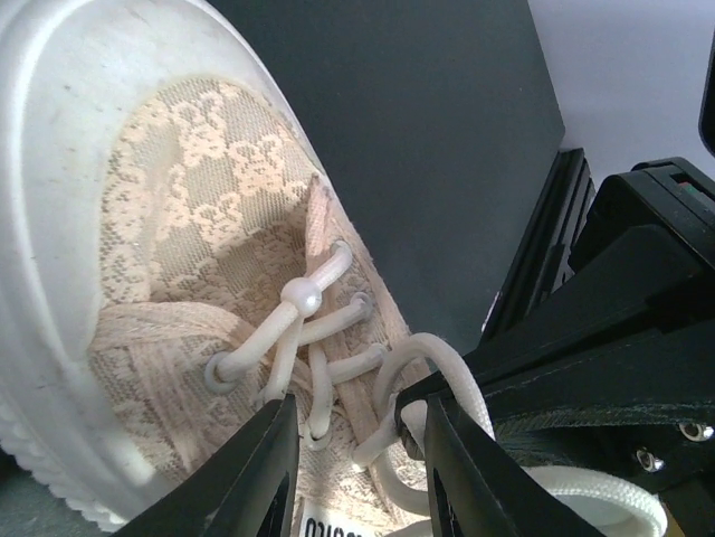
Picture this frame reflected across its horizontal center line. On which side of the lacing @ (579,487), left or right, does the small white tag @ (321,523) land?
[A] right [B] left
B
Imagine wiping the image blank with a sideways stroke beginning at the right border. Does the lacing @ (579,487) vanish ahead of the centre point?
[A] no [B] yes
B
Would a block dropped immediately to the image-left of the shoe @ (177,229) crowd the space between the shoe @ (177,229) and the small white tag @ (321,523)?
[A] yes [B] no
B
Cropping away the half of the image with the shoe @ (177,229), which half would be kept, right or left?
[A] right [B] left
A
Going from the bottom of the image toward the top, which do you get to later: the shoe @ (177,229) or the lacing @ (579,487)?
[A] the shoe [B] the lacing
A
